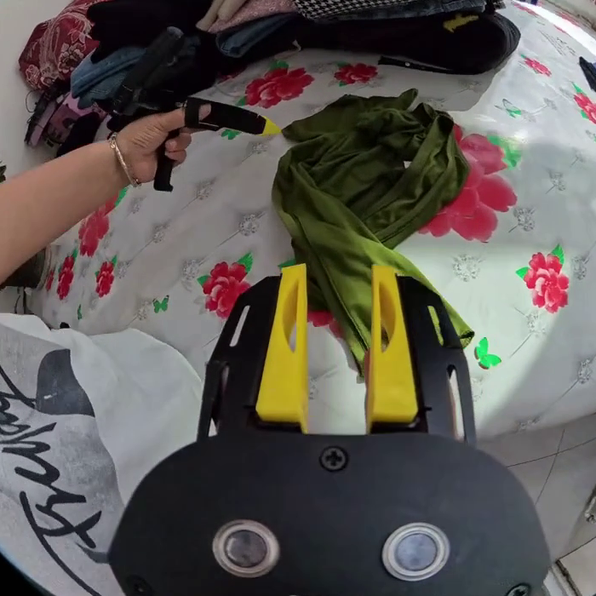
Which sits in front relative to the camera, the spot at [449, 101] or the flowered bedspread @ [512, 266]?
The flowered bedspread @ [512, 266].
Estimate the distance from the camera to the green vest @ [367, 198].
29.5 cm.
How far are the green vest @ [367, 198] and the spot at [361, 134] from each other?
10.7 cm.
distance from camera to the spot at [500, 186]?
23.5 cm.
